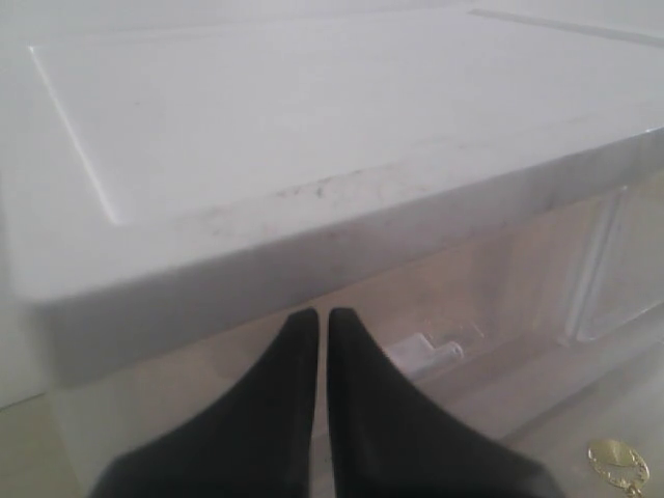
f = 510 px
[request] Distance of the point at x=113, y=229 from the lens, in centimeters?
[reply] 10.0 centimeters
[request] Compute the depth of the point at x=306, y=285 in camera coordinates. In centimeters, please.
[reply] 10.6 centimeters
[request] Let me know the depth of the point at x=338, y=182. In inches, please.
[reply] 4.7 inches
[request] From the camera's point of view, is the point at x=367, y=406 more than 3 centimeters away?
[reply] yes
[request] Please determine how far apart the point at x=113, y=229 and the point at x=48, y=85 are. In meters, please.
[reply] 0.141 meters
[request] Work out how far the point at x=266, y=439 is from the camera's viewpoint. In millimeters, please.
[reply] 62 millimeters
